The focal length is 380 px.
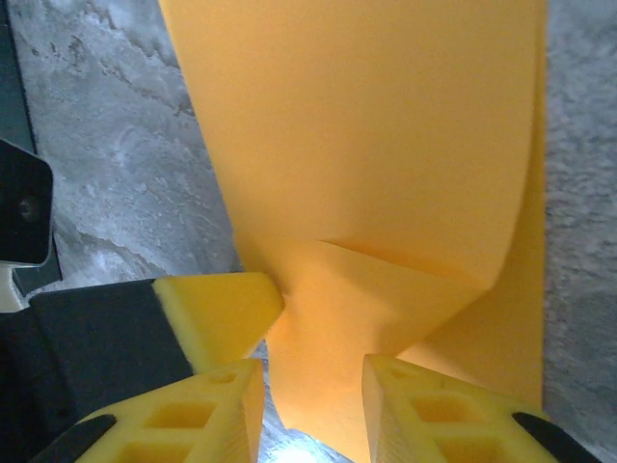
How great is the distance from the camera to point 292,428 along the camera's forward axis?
0.570 ft

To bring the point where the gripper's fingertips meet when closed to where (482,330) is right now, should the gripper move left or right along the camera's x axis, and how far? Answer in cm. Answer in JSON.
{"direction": "right", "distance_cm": 3.7}

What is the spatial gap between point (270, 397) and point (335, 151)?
0.434 ft

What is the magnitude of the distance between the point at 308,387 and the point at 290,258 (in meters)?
0.058

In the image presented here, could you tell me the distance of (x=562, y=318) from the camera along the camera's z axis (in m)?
0.070

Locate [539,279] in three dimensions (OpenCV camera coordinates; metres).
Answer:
(0.043, 0.009, 0.070)

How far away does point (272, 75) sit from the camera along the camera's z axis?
0.314ft

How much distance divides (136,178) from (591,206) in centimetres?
17.9

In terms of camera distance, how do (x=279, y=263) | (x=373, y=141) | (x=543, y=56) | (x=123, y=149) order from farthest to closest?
(x=123, y=149) → (x=279, y=263) → (x=373, y=141) → (x=543, y=56)

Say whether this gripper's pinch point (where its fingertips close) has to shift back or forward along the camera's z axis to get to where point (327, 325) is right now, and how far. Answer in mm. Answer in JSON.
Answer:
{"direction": "forward", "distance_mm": 29}

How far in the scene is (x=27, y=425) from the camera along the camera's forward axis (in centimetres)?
9.9

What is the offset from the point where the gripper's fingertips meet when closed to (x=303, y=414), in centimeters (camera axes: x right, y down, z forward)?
(-0.4, 4.2, 6.6)

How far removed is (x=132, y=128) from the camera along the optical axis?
0.534ft

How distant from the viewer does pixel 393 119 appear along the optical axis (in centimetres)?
7.8

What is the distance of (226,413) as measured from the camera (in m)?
0.065

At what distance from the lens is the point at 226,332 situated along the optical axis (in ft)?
0.350

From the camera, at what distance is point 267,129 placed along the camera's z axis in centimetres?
10.5

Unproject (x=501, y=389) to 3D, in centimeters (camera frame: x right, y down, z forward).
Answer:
(4.4, 3.6, 8.6)

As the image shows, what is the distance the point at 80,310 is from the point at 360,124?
8.7cm

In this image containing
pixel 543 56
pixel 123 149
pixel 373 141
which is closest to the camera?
pixel 543 56

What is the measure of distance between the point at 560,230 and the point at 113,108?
6.96 inches

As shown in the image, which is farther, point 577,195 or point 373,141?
point 373,141

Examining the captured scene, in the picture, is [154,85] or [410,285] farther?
[154,85]

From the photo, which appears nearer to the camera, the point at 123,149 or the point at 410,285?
the point at 410,285

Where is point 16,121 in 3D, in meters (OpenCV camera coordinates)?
(-0.207, -0.078, 0.263)

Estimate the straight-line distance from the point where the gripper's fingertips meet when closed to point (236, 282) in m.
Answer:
0.040
